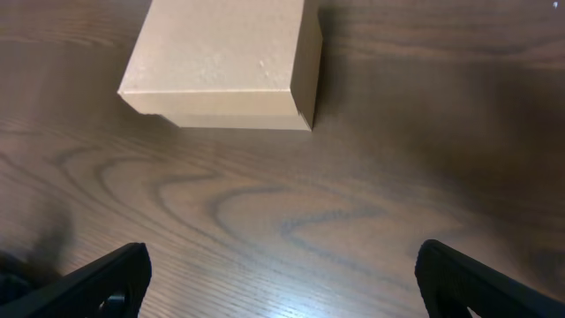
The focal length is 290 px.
the point at [412, 200] vs the point at [398, 44] closest:
point at [412, 200]
nearest to cam (the point at [352, 41]|the point at [521, 66]):
point at [521, 66]
depth reading for the point at [365, 162] (mm):
316
nearest pick (the point at [184, 135], the point at [350, 156]):
point at [350, 156]
real distance the point at [184, 135] to the point at [521, 66] (mm):
403
